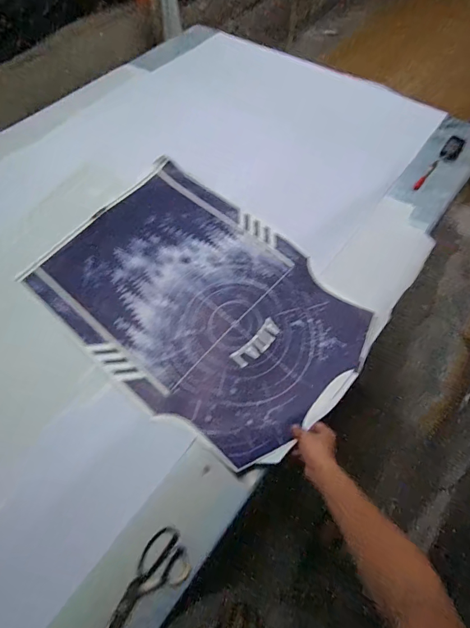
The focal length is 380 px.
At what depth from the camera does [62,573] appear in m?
0.610

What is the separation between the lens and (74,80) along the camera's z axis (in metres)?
1.739

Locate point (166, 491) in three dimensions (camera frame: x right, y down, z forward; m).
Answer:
(-0.121, 0.313, 0.667)

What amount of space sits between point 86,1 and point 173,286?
1.572m

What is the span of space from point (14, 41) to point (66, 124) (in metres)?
0.846

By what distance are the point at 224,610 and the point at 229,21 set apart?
287.2 cm

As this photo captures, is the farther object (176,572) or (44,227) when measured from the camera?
(44,227)

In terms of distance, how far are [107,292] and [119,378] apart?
0.208 metres

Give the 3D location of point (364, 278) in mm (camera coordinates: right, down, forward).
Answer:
(305, -82, 885)

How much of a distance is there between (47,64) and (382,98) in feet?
4.689

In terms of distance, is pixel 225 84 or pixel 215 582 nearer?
pixel 215 582

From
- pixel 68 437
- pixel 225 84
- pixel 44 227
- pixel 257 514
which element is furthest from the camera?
pixel 225 84

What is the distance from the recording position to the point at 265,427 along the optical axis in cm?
72.0

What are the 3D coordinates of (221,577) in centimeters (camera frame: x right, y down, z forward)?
(-2.2, 41.9, 60.2)

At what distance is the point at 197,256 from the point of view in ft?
2.912

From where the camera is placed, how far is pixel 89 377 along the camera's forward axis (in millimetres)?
775

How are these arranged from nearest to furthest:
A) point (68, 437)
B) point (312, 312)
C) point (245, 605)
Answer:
point (245, 605), point (68, 437), point (312, 312)

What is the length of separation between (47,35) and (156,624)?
2.071m

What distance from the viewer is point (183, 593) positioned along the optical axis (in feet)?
1.956

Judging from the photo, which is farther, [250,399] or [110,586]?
[250,399]

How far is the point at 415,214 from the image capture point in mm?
979

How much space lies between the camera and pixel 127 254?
900mm

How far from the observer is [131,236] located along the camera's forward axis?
3.031ft
